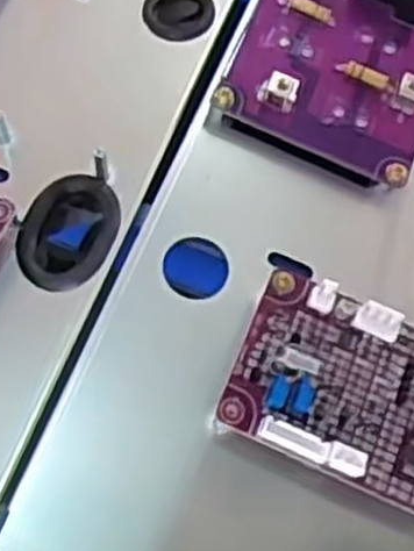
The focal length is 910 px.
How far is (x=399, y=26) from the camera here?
0.380 metres

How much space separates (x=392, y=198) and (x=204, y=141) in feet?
0.255

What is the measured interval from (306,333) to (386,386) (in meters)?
0.032

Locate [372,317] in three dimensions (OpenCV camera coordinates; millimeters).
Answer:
(57, 14, 315)

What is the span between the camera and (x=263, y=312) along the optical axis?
0.315 m

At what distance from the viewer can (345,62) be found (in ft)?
1.206

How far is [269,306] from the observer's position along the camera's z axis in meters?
0.316

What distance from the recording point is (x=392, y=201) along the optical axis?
1.181 feet

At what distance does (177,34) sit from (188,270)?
0.106m

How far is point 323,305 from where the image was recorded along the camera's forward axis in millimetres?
316

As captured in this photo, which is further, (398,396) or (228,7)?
(228,7)

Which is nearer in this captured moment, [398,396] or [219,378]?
[398,396]

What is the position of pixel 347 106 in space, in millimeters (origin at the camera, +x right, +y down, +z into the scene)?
(56, -68, 362)

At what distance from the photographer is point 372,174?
35.5 cm

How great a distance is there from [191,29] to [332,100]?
6.7cm

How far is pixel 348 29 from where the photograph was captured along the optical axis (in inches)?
14.75

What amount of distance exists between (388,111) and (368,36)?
0.117 feet

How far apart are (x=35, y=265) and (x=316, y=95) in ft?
0.426

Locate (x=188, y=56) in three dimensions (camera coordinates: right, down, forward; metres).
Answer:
(-0.007, -0.091, 0.374)

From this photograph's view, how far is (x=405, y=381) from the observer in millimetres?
314
